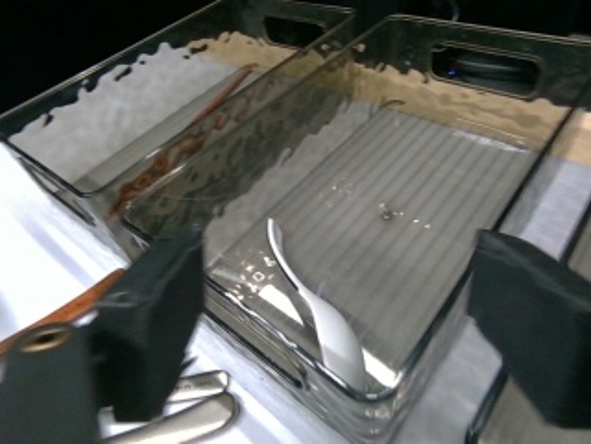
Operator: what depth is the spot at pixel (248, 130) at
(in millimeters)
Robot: 245 millimeters.
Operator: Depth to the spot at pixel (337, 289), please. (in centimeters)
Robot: 23.8 centimeters.
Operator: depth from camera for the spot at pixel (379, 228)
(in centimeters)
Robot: 26.4 centimeters.
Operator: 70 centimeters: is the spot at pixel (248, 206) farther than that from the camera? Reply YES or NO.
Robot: NO.
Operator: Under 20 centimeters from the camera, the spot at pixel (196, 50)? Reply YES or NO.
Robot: NO.
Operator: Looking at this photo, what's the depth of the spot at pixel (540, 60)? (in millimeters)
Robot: 269 millimeters.
